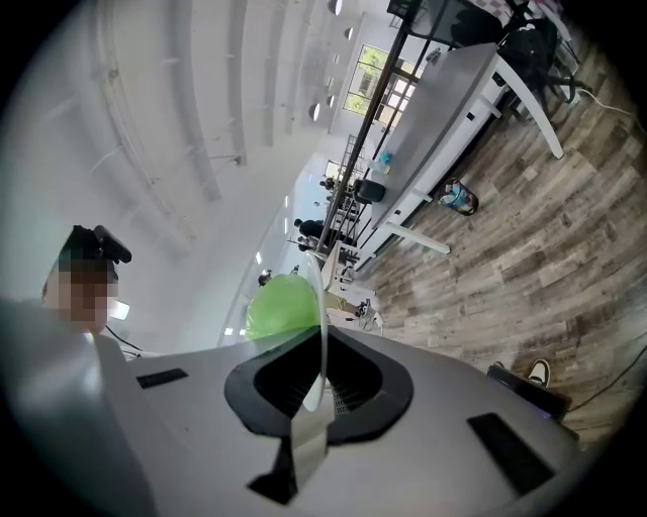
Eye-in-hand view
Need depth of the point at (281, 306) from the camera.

11 centimeters

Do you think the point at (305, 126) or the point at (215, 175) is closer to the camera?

The point at (215, 175)

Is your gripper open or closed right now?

It looks closed.

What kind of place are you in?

A large indoor workspace.

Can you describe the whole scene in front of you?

I see a large, bright room with a white ceiling, a wood-look floor, and a long table with dark chairs near it. The view is tilted, with a rounded green object just beyond my gripper and a person wearing a dark cap off to one side. More people and furniture are visible in the background.

